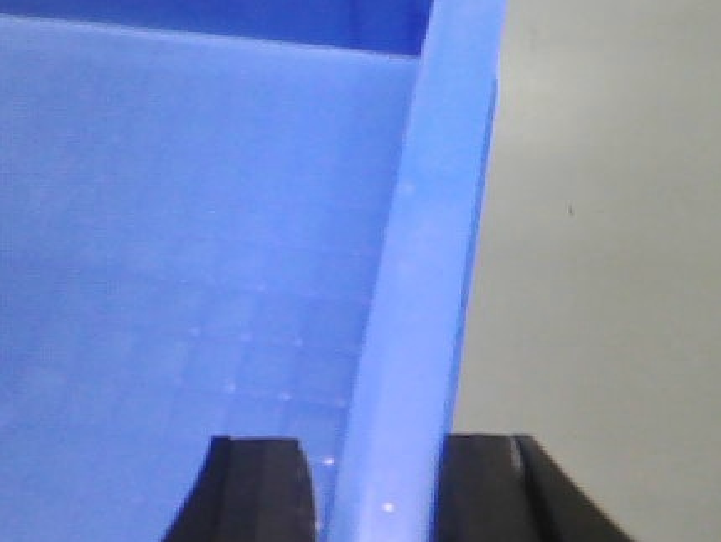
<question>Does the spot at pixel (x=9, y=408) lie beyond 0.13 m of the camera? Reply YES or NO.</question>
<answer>YES</answer>
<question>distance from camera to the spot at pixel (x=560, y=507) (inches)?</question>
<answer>The camera is separated from the spot at pixel (x=560, y=507) by 3.7 in.</answer>
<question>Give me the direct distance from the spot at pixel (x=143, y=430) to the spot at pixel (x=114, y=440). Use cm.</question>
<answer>The vector from the spot at pixel (x=143, y=430) to the spot at pixel (x=114, y=440) has a length of 1.0 cm.</answer>
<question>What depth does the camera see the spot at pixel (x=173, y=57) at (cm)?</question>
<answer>Looking through the camera, the spot at pixel (x=173, y=57) is about 38.3 cm away.</answer>
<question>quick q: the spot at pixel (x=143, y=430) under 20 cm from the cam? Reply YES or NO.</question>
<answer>NO</answer>
